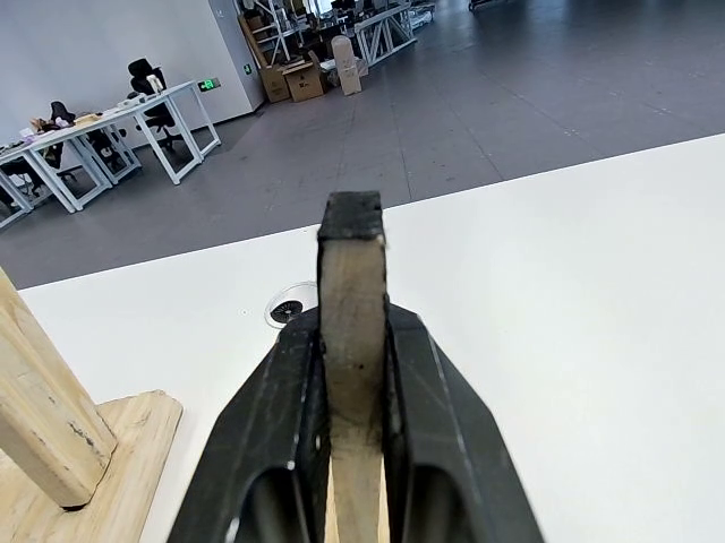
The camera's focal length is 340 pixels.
Can you estimate how far the surface at x=553, y=467 is from the surface at x=493, y=236? 18.7cm.
What is the depth value of the surface at x=493, y=236? 29.3cm.
How much more remote from the camera is the surface at x=687, y=204 than the surface at x=41, y=377? 11.1cm.
How far does the surface at x=60, y=292 lie from the point of view of this shot? 43.4cm.
